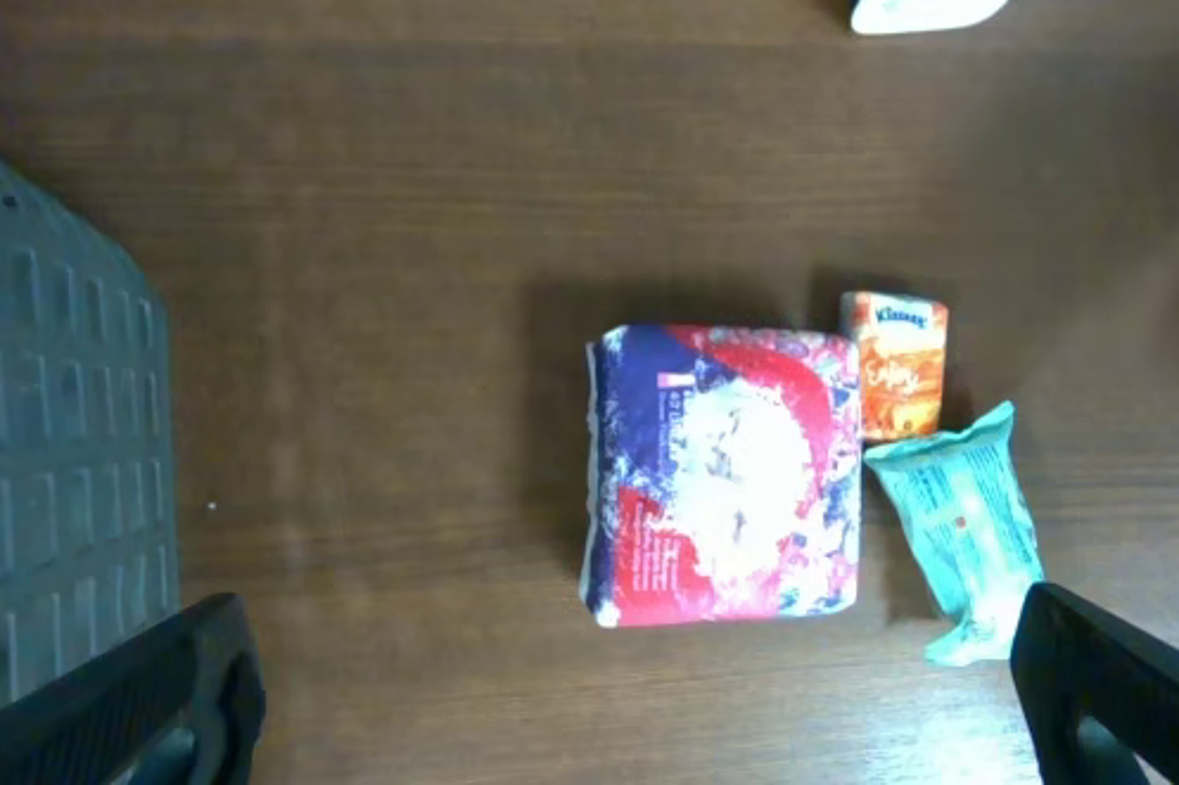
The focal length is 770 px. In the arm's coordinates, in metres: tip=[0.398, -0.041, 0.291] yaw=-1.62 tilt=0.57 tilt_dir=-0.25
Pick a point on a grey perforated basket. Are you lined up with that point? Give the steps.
Grey perforated basket: at (29, 570)
Where the gripper would land: (563, 487)
Offset right in the image: about -0.166 m
Offset up in the image: about -0.017 m
Image right, in the arm's axes = (cos(yaw), sin(yaw)) = (cos(-1.62), sin(-1.62)) = (-0.049, -0.999)
Image up, in the arm's axes = (-sin(yaw), cos(yaw)) = (0.999, -0.049)
Move = offset right * image right + offset up * image up = -0.166 * (-0.049, -0.999) + (-0.017) * (0.999, -0.049) = (-0.009, 0.167) m
Target = tip + move = (0.398, -0.041) + (-0.009, 0.167) = (0.389, 0.126) m
Length of the move = sqrt((-0.009)^2 + 0.167^2) = 0.167 m
Lined up (within 0.02 m)? 0.167 >= 0.02, so no
